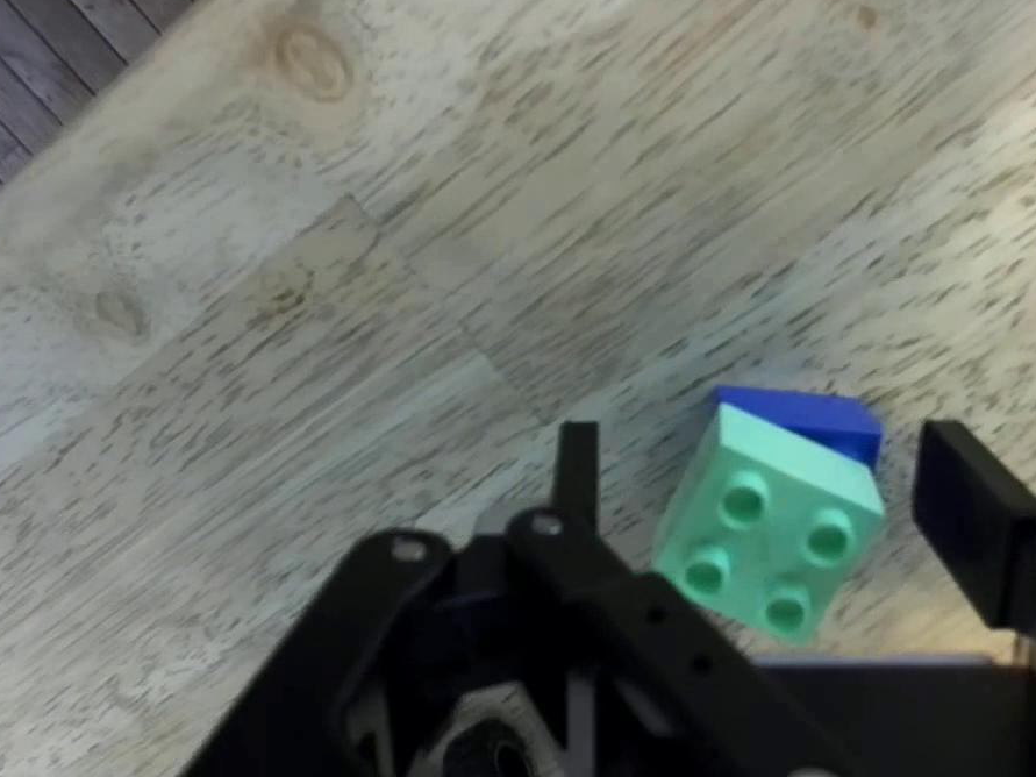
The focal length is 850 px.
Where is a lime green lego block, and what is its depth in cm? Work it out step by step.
Position in the image: (773, 519)
Opposite edges: (730, 615), (810, 439)
Apparent size = √((810 − 730)² + (615 − 439)²) = 193 px
Physical size ≈ 3.5 cm
Distance from the camera = focal length × physical size / apparent size = 850 × 3.5 / 193 = 15.4 cm
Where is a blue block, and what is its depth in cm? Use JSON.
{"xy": [826, 418], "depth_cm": 16.8}
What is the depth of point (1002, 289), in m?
0.174
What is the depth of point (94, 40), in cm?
99.5
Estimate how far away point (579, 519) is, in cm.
12.5
